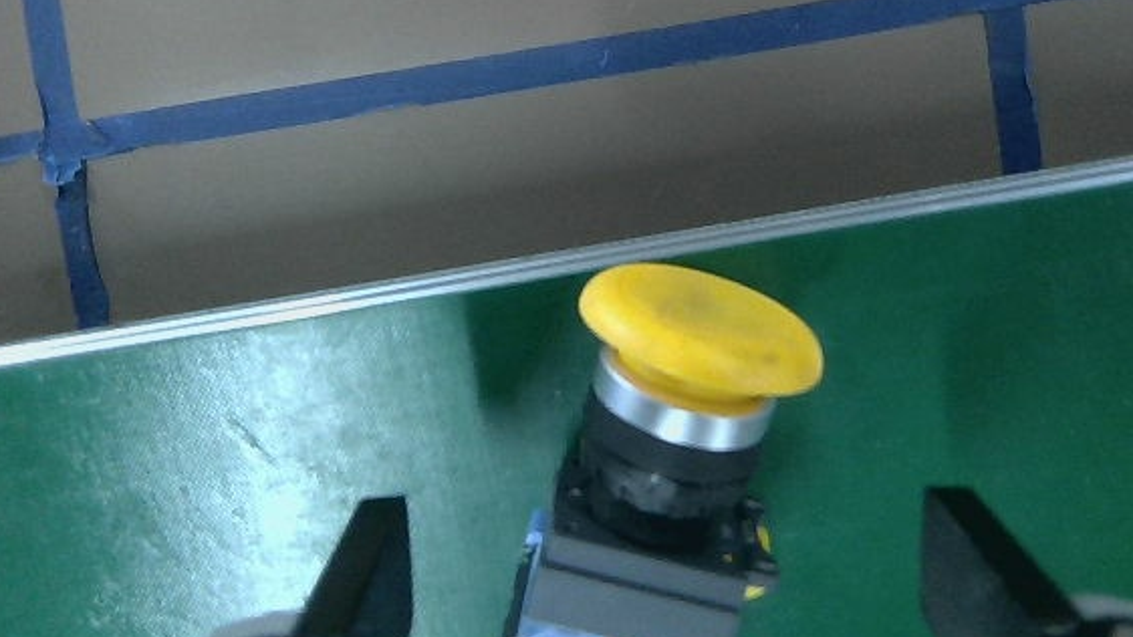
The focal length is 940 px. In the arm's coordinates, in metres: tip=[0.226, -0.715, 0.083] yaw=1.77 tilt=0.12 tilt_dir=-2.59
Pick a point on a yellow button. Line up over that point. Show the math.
Yellow button: pixel (696, 337)
Going straight down, the gripper lands at: (659, 519)
Error right in the picture: about 0.007 m
Error up in the picture: about 0.032 m
Picture right, in the arm's axes = (cos(yaw), sin(yaw)) = (cos(1.77), sin(1.77)) = (-0.198, 0.980)
Picture up, in the arm's axes = (-sin(yaw), cos(yaw)) = (-0.980, -0.198)
Move = error right * picture right + error up * picture up = 0.007 * (-0.198, 0.980) + 0.032 * (-0.980, -0.198) = (-0.033, 0.001) m
Goal = tip + move = (0.226, -0.715) + (-0.033, 0.001) = (0.193, -0.714) m
Length of the move = sqrt((-0.033)^2 + 0.001^2) = 0.033 m
Lined up to begin with (within 0.02 m)? 0.033 >= 0.02, so no
